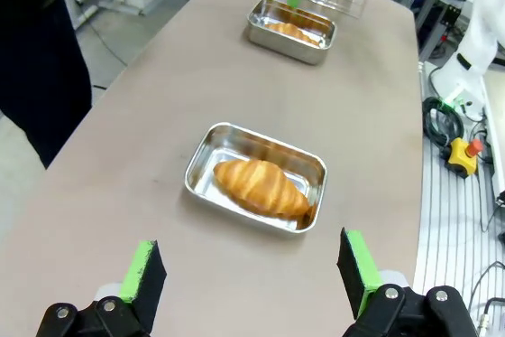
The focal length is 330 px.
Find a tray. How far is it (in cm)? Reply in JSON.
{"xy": [268, 11], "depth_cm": 72.8}
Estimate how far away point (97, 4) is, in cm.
207.4
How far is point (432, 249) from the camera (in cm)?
62.8
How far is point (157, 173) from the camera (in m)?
0.48
